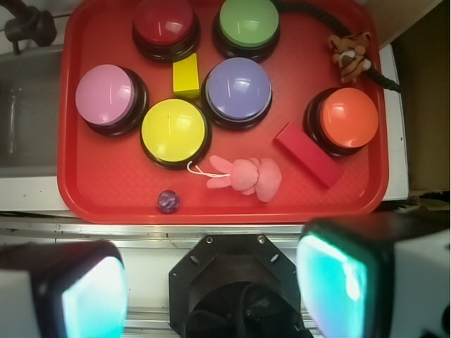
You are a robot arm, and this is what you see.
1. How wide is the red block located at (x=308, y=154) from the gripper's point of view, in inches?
The red block located at (x=308, y=154): about 1.2 inches.
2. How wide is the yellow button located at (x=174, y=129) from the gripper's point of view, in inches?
The yellow button located at (x=174, y=129): about 3.1 inches.
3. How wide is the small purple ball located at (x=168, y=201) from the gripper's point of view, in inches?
The small purple ball located at (x=168, y=201): about 1.0 inches.
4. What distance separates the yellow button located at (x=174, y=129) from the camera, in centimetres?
About 25.1 centimetres from the camera.
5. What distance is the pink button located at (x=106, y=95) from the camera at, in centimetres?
The pink button located at (x=106, y=95) sits about 24.8 centimetres away.
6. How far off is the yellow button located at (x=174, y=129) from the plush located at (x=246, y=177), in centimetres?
They're about 9.3 centimetres apart.
